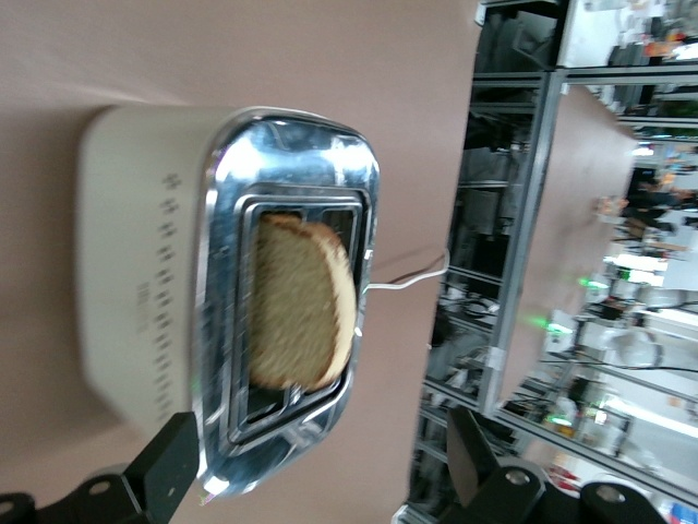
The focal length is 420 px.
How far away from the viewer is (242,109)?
22.1 cm

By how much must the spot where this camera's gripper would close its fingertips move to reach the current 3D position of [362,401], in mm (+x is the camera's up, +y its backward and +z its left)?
(-179, -569, -30)

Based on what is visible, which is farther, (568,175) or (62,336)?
(568,175)

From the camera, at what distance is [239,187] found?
0.217 m

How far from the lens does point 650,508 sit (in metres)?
0.091

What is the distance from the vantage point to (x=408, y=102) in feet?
2.078

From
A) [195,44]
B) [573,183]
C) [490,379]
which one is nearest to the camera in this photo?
[195,44]

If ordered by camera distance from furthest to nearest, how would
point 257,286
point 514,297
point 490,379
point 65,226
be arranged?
point 490,379, point 514,297, point 65,226, point 257,286

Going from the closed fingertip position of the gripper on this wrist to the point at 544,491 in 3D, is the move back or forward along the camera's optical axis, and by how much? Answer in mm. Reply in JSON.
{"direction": "back", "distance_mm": 64}

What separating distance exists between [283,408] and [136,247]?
0.466 feet

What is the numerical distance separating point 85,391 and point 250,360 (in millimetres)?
190

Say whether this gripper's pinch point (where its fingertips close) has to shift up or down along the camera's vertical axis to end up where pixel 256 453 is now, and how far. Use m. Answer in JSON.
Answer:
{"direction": "down", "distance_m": 0.064}

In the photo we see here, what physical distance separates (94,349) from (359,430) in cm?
53.7

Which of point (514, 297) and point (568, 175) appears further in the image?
point (568, 175)

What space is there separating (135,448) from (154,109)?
0.320m

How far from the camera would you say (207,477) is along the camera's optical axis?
0.245m

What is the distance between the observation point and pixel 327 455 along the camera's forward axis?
691 millimetres

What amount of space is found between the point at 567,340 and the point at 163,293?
206.8 cm

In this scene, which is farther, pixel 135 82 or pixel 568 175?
pixel 568 175

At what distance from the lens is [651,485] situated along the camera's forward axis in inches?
49.46

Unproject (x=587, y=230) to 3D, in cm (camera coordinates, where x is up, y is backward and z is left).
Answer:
(16.4, -210.0, -118.0)

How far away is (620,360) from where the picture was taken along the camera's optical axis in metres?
1.805

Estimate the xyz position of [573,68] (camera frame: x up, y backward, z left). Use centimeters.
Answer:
(57.8, -123.7, -65.6)

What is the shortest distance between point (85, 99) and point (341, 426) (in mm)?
584

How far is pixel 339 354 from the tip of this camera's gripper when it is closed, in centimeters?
8.1

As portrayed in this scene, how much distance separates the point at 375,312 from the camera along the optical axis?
2.291 ft

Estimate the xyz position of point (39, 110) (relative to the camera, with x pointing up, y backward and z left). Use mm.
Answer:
(105, -288, 215)
